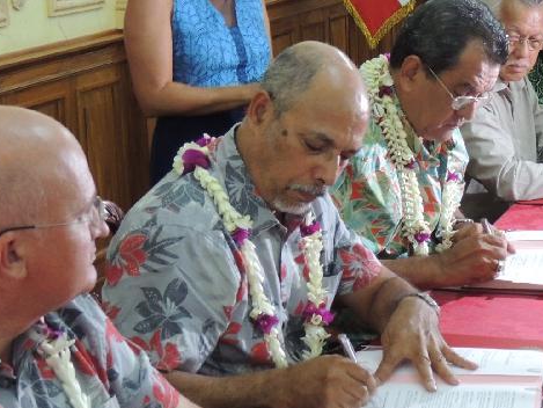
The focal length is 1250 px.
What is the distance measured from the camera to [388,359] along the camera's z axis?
71.2 inches

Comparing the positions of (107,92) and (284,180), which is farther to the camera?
(107,92)

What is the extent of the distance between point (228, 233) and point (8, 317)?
1.77ft

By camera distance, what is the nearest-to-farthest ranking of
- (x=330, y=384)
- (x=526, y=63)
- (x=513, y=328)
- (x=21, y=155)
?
(x=21, y=155), (x=330, y=384), (x=513, y=328), (x=526, y=63)

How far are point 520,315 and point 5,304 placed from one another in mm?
1081

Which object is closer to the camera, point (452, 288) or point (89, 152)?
point (452, 288)

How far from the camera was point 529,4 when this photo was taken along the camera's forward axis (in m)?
2.93

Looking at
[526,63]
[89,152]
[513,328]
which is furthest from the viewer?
[89,152]

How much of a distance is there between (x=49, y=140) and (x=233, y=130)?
2.12 feet

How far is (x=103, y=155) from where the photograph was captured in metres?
3.91

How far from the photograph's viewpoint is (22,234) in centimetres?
121

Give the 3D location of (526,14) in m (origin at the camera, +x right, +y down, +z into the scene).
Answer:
(0.61, -0.45, 2.94)

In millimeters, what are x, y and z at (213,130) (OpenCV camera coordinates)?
(-156, -200, 3411)

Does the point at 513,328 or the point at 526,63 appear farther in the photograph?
the point at 526,63

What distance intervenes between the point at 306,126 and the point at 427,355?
0.37 meters

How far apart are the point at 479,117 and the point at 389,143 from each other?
592 millimetres

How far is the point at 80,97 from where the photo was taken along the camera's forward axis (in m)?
3.77

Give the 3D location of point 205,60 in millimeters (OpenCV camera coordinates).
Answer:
(-177, -386, 3388)

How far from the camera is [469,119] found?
8.00ft

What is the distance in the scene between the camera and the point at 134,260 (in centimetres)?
169

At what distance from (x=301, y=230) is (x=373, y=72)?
0.64 meters

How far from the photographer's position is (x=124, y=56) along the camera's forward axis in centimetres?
394

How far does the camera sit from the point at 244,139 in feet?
5.94
